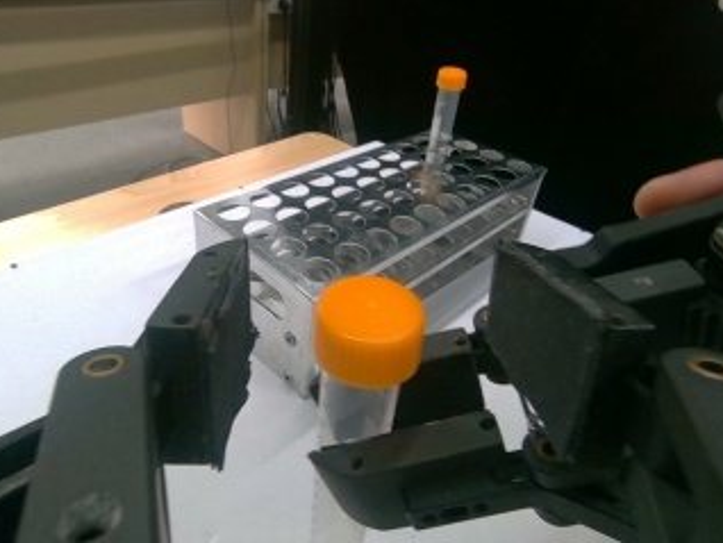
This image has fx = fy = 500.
Weighing the perforated metal rack at 369,216 against the orange cap at 369,310 for camera distance, the nearer is the orange cap.
